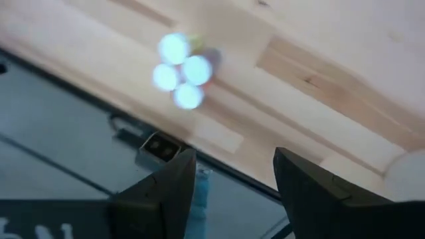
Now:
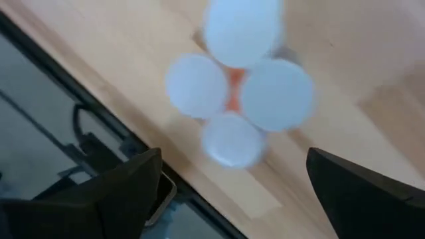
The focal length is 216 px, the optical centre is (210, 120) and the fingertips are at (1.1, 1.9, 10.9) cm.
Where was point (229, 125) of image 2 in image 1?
[184, 89]
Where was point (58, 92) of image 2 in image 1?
[95, 111]
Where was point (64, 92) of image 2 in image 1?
[100, 110]
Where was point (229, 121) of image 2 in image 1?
[183, 88]
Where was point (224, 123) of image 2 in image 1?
[182, 90]
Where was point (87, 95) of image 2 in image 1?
[115, 108]
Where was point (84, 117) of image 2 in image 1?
[117, 122]
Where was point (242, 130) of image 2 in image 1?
[190, 90]
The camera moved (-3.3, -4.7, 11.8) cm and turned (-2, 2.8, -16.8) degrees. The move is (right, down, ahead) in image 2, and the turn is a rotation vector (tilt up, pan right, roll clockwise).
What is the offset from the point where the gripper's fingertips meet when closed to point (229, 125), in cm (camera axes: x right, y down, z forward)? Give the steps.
Match in image 1: (184, 89)
Lens distortion: small
With the camera's turn undone = (184, 89) rotated by (2, -2.8, 16.8) degrees = (185, 73)
Parallax in y = 73 - 125 = -52 px
Pixels from centre = 73 - 120 = -47 px
Depth = (focal length * move down - pixels from centre * move ahead) / parallax = (216 * (-4.7) - (-47) * 11.8) / (-52) = (-1015.2 - (-554.6)) / (-52) = -460.6 / (-52) = 8.9 cm
Right of the camera = (x - centre x) * depth / focal length = (229 - 210) * 8.9 / 216 = 0.8 cm
Down from the camera = (y - centre y) * depth / focal length = (125 - 120) * 8.9 / 216 = 0.2 cm
From the fingertips = (right, down, depth) - fingertips = (0.8, 0.2, 8.9) - (1.1, 1.9, 10.9) = (-0.3, -1.7, -2.0) cm
Between the fingers? no
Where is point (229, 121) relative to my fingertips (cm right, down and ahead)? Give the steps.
Match in image 1: (183, 88)
Lens distortion: small
With the camera's turn undone = (183, 88) rotated by (2, -2.8, 16.8) degrees = (184, 72)
Parallax in y = 72 - 121 = -49 px
Pixels from centre = 72 - 120 = -48 px
Depth = (focal length * move down - pixels from centre * move ahead) / parallax = (216 * (-4.7) - (-48) * 11.8) / (-49) = (-1015.2 - (-566.4)) / (-49) = -448.8 / (-49) = 9.2 cm
Right of the camera = (x - centre x) * depth / focal length = (229 - 210) * 9.2 / 216 = 0.8 cm
Down from the camera = (y - centre y) * depth / focal length = (121 - 120) * 9.2 / 216 = 0.0 cm
From the fingertips = (right, down, depth) - fingertips = (0.8, 0.0, 9.2) - (1.1, 1.9, 10.9) = (-0.3, -1.9, -1.7) cm
Between the fingers? no
